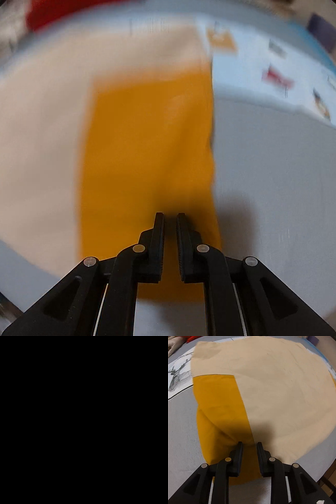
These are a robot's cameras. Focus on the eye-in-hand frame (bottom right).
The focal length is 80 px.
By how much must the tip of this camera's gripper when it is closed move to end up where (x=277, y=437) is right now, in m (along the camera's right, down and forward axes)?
(0.050, -0.010, 0.003)

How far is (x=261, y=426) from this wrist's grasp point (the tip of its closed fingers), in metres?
0.037

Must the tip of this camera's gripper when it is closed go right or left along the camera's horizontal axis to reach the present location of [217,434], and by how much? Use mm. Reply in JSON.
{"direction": "left", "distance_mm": 48}

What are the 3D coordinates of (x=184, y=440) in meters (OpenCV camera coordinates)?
(-0.130, 0.038, 0.108)

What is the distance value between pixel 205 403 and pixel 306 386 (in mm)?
244

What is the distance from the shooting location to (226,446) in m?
0.111

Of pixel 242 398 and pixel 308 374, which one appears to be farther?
pixel 308 374

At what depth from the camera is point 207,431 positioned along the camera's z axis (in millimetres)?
109

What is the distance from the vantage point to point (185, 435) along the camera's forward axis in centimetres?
11.1

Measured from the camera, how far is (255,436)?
0.125 metres

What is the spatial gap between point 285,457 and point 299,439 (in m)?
0.048

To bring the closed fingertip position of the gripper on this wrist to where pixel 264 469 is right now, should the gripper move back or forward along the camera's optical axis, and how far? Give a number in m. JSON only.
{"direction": "back", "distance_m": 0.065}

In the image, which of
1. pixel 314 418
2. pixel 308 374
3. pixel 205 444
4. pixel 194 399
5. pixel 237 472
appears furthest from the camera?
pixel 308 374

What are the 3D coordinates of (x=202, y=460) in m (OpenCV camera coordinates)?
(-0.088, 0.071, 0.106)

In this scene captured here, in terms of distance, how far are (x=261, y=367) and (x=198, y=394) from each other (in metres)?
0.144

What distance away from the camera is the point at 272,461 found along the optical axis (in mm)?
70

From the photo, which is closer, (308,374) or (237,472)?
(237,472)

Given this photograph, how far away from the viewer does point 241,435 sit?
0.394ft

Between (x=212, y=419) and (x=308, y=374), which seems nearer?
(x=212, y=419)

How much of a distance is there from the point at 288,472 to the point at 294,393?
0.159 metres

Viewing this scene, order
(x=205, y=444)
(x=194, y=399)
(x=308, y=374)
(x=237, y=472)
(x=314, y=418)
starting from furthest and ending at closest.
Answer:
(x=308, y=374)
(x=314, y=418)
(x=194, y=399)
(x=205, y=444)
(x=237, y=472)

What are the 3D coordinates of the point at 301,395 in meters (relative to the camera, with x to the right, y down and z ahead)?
(0.119, -0.061, 0.158)

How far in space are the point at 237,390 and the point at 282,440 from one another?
0.122m

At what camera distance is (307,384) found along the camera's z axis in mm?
169

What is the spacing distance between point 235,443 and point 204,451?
5.6 centimetres

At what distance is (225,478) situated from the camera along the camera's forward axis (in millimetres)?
47

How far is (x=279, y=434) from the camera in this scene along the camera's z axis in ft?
0.438
